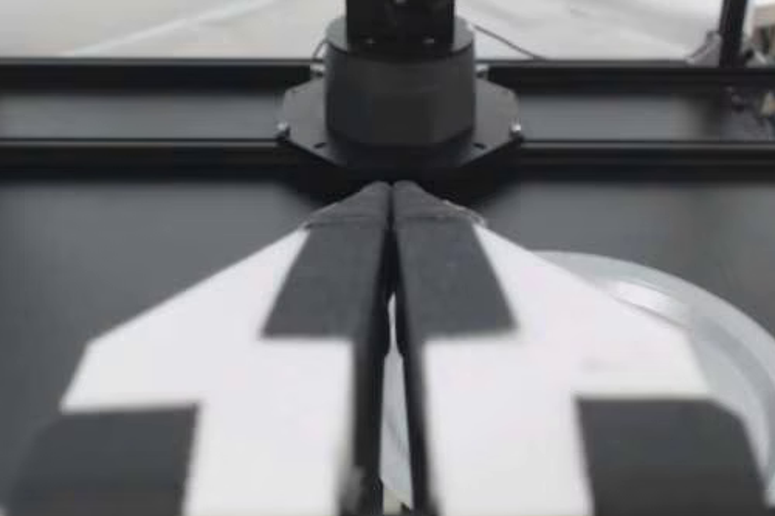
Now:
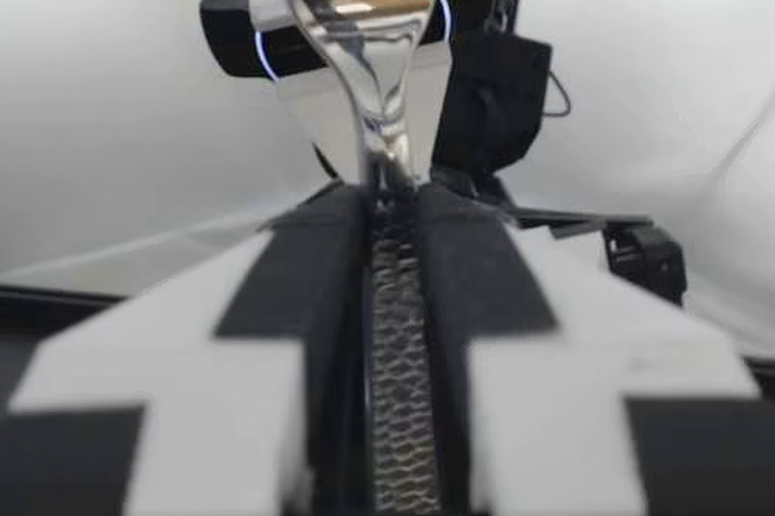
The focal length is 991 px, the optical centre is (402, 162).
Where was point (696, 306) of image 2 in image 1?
[608, 32]
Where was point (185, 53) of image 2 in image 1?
out of view
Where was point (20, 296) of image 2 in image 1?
[68, 63]
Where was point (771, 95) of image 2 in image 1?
out of view
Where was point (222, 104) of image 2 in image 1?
out of view
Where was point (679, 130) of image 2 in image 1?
out of view
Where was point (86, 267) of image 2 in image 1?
[114, 47]
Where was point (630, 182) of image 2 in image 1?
out of view
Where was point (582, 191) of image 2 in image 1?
out of view
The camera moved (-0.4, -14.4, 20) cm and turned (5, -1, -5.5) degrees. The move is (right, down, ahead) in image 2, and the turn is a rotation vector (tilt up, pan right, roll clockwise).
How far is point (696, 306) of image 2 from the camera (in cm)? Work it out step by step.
In image 1: (608, 32)
Lens distortion: small
Without the rotation = (608, 32) rotated by (-5, 1, 5.5) degrees = (632, 140)
Disparity in y = 140 - 306 = -166 px
Pixels from centre = 140 - 162 = -22 px
Depth = (focal length · move down - pixels from centre · move ahead) / disparity = (991 · (-14.4) - (-22) · 20) / (-166) = (-14270.4 - (-440)) / (-166) = -13830.4 / (-166) = 83.3 cm
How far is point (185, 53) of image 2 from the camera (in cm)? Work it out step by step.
In image 1: out of view, so can't triangulate
Depth by eye ≈ 83.4 cm
